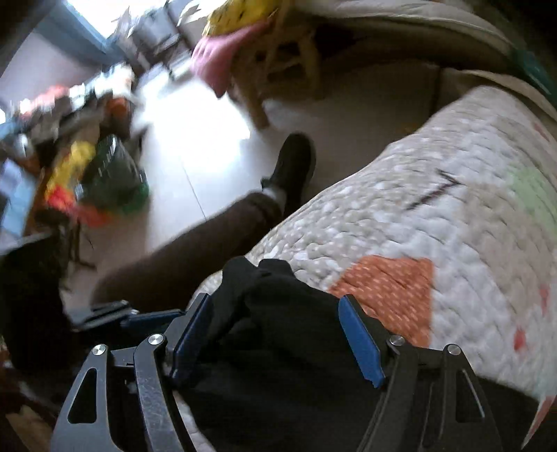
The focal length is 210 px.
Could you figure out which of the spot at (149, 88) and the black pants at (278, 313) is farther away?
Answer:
spot at (149, 88)
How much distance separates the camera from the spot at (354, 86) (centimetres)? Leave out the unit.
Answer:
63.2
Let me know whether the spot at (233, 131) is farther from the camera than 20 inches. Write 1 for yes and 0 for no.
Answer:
1
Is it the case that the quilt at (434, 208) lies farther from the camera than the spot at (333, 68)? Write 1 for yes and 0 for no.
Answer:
0
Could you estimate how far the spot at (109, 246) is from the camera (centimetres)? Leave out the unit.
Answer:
72.9
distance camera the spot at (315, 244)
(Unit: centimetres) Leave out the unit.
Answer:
15.5
